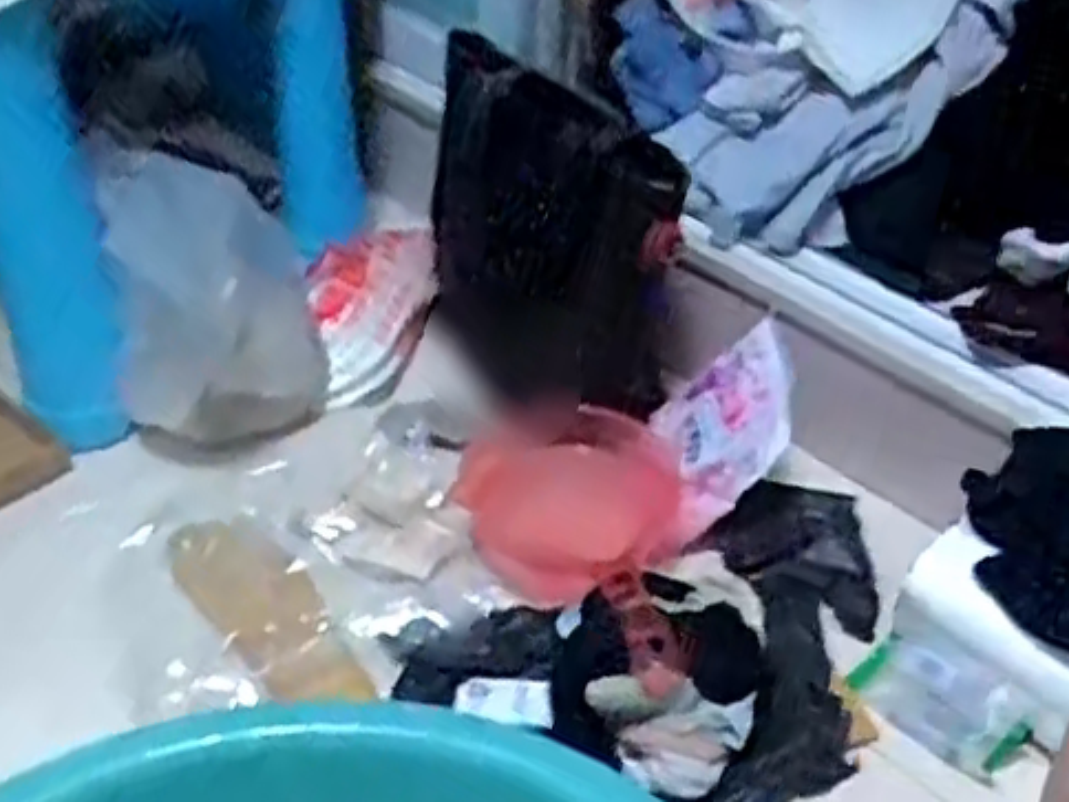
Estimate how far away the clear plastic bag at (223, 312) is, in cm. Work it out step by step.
Endpoints: (201, 165), (201, 445)
True size ≈ 20.8 cm
Size in pixels = 445 − 165 = 280 px
Focal length ≈ 1270 px
Distance from the camera = focal length × true size / size in pixels = 1270 × 20.8 / 280 = 94.3 cm
